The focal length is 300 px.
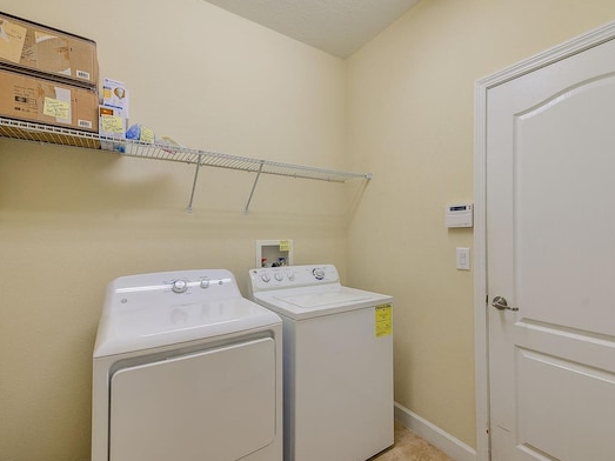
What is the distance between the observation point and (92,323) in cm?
160

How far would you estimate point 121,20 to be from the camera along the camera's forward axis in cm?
170

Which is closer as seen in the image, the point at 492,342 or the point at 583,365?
the point at 583,365

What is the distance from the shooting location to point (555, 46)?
127 cm

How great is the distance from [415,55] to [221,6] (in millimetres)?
1288

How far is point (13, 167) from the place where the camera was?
1477 mm

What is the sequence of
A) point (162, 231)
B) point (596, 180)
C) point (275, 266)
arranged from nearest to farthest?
point (596, 180) < point (162, 231) < point (275, 266)

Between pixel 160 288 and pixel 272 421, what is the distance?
33.0 inches

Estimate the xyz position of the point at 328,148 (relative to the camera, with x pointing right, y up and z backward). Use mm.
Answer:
(183, 661, -2437)

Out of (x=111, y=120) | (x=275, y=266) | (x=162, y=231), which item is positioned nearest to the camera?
(x=111, y=120)

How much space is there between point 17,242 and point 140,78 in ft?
3.38

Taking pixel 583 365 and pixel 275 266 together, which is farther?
pixel 275 266

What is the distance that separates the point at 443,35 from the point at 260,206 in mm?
1546

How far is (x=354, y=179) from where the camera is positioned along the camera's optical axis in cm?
243

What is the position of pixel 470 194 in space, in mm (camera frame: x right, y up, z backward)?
(897, 194, -1583)

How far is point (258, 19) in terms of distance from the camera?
209 centimetres

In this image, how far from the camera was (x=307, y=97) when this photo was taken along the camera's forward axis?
2.34 metres

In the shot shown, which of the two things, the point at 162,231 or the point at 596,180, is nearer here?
the point at 596,180

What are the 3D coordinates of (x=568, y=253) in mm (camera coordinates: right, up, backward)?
(1128, -100, -1219)

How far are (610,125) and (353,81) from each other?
1780 mm

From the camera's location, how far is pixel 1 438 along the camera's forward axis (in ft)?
4.70

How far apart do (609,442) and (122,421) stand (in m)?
1.84

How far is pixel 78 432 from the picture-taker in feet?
5.10
